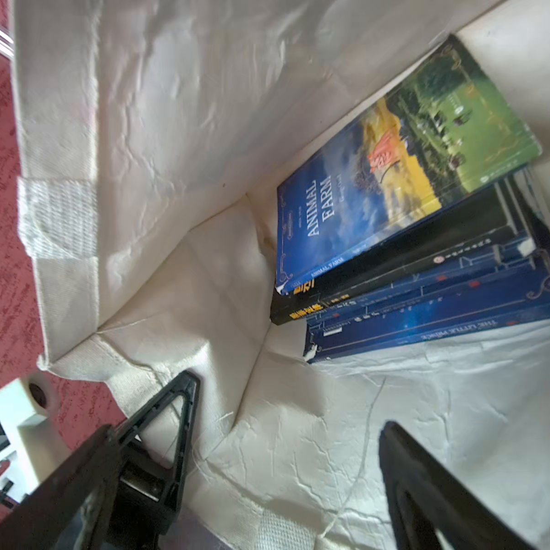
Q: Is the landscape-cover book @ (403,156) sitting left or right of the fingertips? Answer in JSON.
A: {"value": "right"}
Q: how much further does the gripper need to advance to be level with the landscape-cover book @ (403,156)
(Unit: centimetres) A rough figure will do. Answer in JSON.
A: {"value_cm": 19}
